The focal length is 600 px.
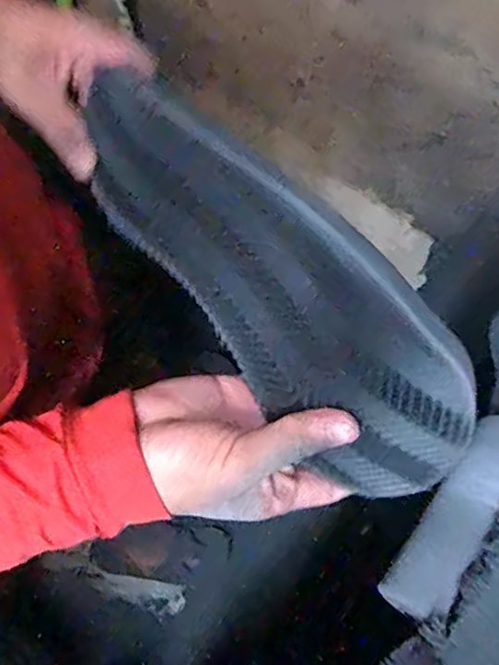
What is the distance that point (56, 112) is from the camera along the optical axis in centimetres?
33.7

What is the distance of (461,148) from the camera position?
0.792 m

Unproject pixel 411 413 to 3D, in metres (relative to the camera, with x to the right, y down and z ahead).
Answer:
(0.076, 0.038, 0.284)

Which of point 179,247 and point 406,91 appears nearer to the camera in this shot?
point 179,247

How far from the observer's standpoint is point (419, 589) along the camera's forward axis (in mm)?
262

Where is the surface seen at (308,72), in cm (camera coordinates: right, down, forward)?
(8.4, -36.8, 84.3)

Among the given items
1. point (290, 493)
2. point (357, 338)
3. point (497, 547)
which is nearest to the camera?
point (497, 547)

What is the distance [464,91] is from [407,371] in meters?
0.583

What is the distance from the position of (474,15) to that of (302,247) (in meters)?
0.520

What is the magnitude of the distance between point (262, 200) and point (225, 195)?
2.3cm

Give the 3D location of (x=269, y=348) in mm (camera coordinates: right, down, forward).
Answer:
(10, 8, 314)

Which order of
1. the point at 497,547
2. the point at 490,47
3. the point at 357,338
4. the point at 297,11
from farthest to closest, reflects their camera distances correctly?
the point at 297,11 → the point at 490,47 → the point at 357,338 → the point at 497,547

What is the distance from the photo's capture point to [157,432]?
0.299 m

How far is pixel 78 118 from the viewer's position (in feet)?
1.104

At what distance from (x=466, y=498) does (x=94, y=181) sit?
0.261 metres

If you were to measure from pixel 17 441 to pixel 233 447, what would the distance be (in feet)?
0.372

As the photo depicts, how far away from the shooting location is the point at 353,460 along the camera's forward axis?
31.1 cm

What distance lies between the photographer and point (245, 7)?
808mm

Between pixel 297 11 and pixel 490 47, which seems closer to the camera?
pixel 490 47

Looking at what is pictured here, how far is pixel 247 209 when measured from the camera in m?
0.295

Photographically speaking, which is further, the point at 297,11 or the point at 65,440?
the point at 297,11

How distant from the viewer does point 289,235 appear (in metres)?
0.284

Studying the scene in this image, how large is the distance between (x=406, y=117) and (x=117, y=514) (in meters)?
0.695
